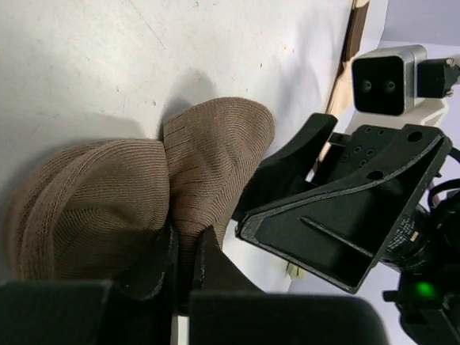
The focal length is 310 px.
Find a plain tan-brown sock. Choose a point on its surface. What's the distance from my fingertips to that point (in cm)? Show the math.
Where the fingertips would meet: at (193, 228), depth ≈ 14.9 cm
Plain tan-brown sock: at (89, 211), depth ≈ 10.9 cm
Ahead = object depth - fingertip depth = 10.9 - 14.9 = -4.0 cm
Right of the fingertips ≈ -3.5 cm
Down from the fingertips ≈ -1.1 cm
Total distance = sqrt(ahead^2 + right^2 + down^2) = sqrt((-4.0)^2 + (-3.5)^2 + (-1.1)^2) = 5.4 cm
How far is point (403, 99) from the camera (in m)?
0.206
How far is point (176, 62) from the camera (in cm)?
13.7
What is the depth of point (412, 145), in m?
0.165
